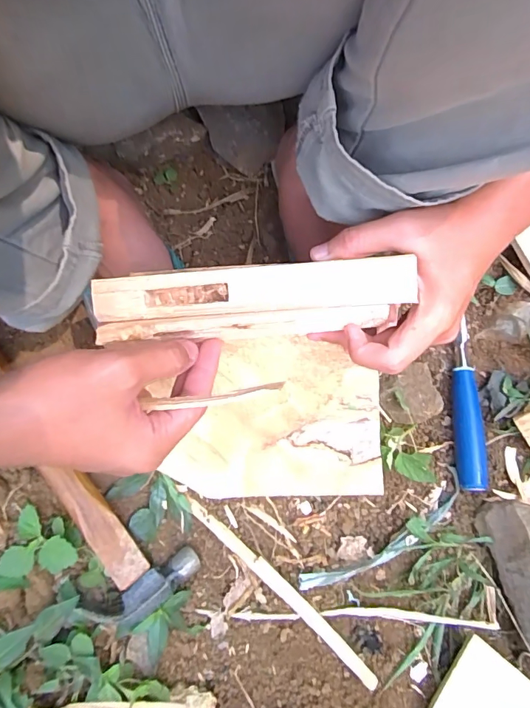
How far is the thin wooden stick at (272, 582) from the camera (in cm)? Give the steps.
Endpoints: (188, 497), (377, 684)
True size ≈ 22.0 cm
Apparent size = √((377 − 188)² + (684 − 497)²) = 266 px
Focal length ≈ 440 px
Depth = focal length × true size / apparent size = 440 × 22.0 / 266 = 36.4 cm
